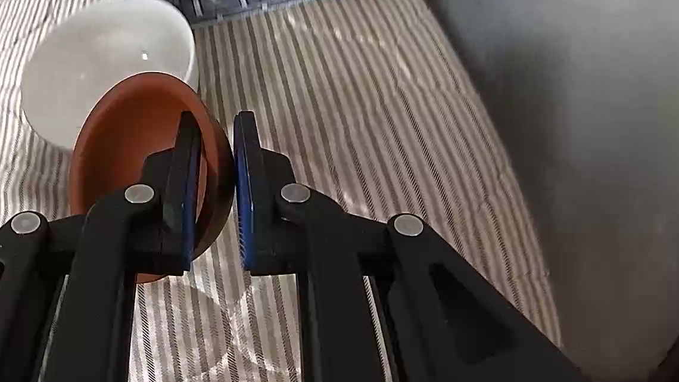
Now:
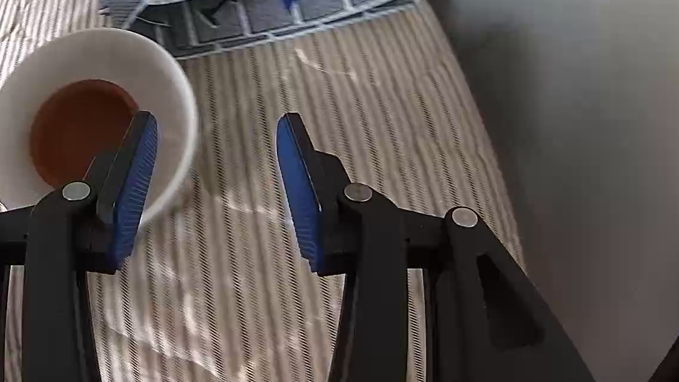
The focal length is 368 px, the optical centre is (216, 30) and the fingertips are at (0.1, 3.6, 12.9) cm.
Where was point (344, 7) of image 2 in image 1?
out of view
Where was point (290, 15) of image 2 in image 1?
out of view
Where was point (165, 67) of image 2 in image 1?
[171, 20]
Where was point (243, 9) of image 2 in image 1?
out of view
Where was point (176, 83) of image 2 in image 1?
[183, 37]
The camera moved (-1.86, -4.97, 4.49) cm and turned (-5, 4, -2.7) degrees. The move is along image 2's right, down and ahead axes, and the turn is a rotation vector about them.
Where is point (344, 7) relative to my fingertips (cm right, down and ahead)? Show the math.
Match in image 1: out of view, so can't triangulate
Depth ~ 26.1 cm
Right of the camera ~ 9.5 cm
Down from the camera ~ -1.7 cm
From the fingertips = (right, down, depth) - fingertips = (9.5, -1.7, 26.1) - (0.1, 3.6, 12.9) = (9.4, -5.3, 13.2) cm
Between the fingers? no
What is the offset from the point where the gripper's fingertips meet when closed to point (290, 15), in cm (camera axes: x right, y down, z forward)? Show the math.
Match in image 1: out of view, so can't triangulate
Depth ~ 26.9 cm
Right of the camera = (x - centre x) * depth / focal length = (290 - 216) * 26.9 / 368 = 5.4 cm
Down from the camera = (y - centre y) * depth / focal length = (15 - 30) * 26.9 / 368 = -1.1 cm
From the fingertips = (right, down, depth) - fingertips = (5.4, -1.1, 26.9) - (0.1, 3.6, 12.9) = (5.3, -4.7, 14.0) cm
Between the fingers? no
